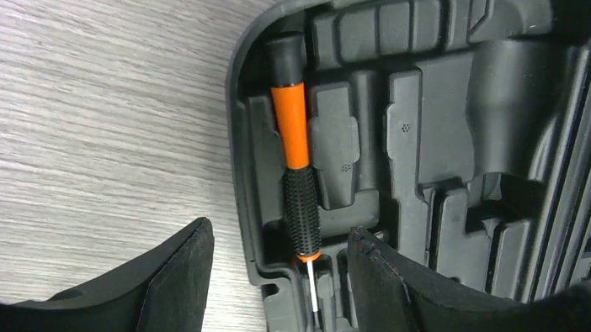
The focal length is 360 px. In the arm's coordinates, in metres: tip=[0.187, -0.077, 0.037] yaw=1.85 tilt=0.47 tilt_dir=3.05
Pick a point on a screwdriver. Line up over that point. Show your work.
Screwdriver: at (285, 45)
Going straight down, the gripper lands at: (277, 226)
Error right in the picture ≈ 0.003 m
Error up in the picture ≈ 0.071 m
Picture right, in the arm's axes = (cos(yaw), sin(yaw)) = (cos(1.85), sin(1.85)) = (-0.276, 0.961)
Picture up, in the arm's axes = (-sin(yaw), cos(yaw)) = (-0.961, -0.276)
Move = error right * picture right + error up * picture up = 0.003 * (-0.276, 0.961) + 0.071 * (-0.961, -0.276) = (-0.069, -0.017) m
New position = tip + move = (0.187, -0.077) + (-0.069, -0.017) = (0.118, -0.094) m
Distance to move = sqrt((-0.069)^2 + (-0.017)^2) = 0.071 m
Lined up before the move (within 0.02 m)? 0.071 >= 0.02, so no
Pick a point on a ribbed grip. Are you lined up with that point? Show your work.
Ribbed grip: at (300, 192)
Going straight down, the gripper lands at: (277, 226)
Error right in the picture ≈ 0.009 m
Error up in the picture ≈ 0.016 m
Picture right, in the arm's axes = (cos(yaw), sin(yaw)) = (cos(1.85), sin(1.85)) = (-0.276, 0.961)
Picture up, in the arm's axes = (-sin(yaw), cos(yaw)) = (-0.961, -0.276)
Move = error right * picture right + error up * picture up = 0.009 * (-0.276, 0.961) + 0.016 * (-0.961, -0.276) = (-0.018, 0.004) m
New position = tip + move = (0.187, -0.077) + (-0.018, 0.004) = (0.169, -0.073) m
Distance to move = sqrt((-0.018)^2 + 0.004^2) = 0.018 m
Lined up (within 0.02 m)? 0.018 < 0.02, so yes
